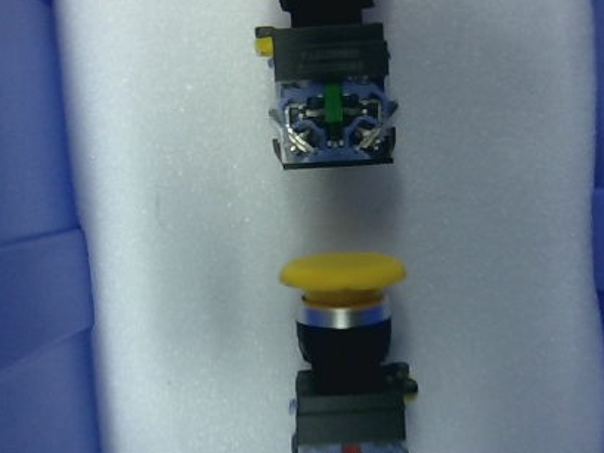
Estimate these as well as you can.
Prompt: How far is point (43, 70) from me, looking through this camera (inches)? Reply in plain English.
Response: Along the camera's viewing axis, point (43, 70) is 8.5 inches out.

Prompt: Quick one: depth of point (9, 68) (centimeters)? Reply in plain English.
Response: From the viewpoint of this photo, point (9, 68) is 19.4 centimeters away.

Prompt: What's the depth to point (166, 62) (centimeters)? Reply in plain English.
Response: Point (166, 62) is at a depth of 22.5 centimeters.

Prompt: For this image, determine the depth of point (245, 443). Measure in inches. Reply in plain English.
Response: Point (245, 443) is at a depth of 9.1 inches.

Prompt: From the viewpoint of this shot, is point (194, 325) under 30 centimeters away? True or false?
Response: true

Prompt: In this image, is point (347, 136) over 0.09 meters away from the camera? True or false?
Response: true

